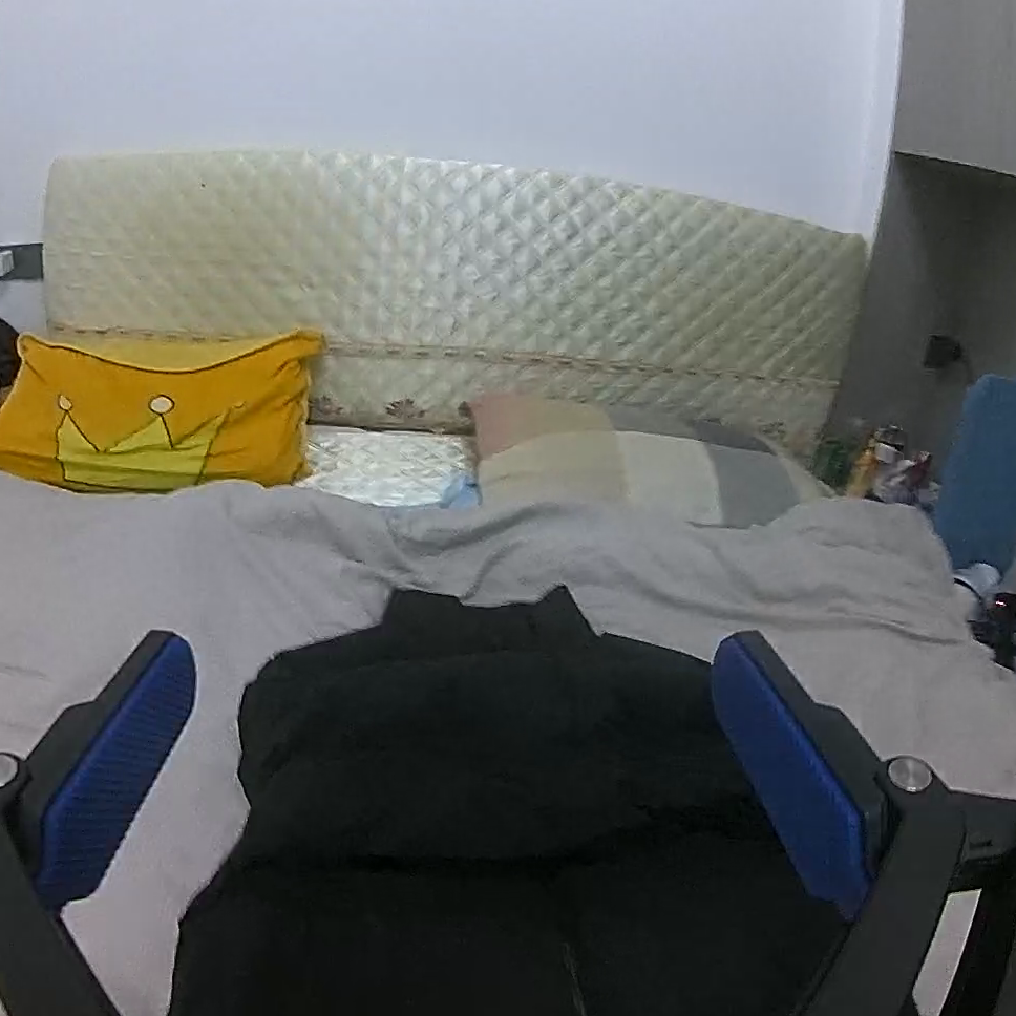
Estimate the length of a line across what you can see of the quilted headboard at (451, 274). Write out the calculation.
True span ≈ 51.0 cm
Edge pixels: (438, 429), (462, 163)
Apparent span = sqrt((462 - 438)^2 + (429 - 163)^2) = 267 px
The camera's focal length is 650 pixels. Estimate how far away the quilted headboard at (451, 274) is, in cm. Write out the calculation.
Depth = focal length * true span / apparent span = 650 * 51.0 / 267 = 124.2 cm
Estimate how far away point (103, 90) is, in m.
1.016
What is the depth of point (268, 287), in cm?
113.3
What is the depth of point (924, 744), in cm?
57.4
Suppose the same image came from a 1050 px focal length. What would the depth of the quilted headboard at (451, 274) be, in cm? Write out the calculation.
Depth = focal length * true span / apparent span = 1050 * 51.0 / 267 = 200.6 cm
